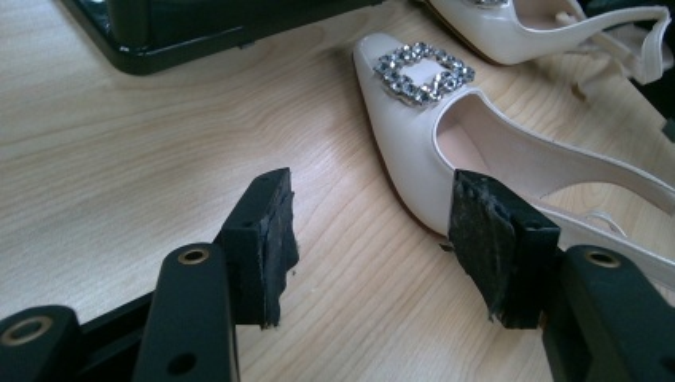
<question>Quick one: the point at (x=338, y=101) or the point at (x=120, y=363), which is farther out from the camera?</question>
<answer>The point at (x=338, y=101).</answer>
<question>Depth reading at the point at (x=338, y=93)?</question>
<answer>Approximately 0.216 m.</answer>
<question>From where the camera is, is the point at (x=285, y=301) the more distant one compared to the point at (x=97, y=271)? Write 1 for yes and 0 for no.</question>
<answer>1</answer>
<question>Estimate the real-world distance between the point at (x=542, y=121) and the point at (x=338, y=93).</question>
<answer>Approximately 0.200 m.</answer>
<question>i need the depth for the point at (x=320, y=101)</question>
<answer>Approximately 0.207 m.</answer>
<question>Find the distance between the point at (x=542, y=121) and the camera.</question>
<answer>Approximately 0.302 m.</answer>
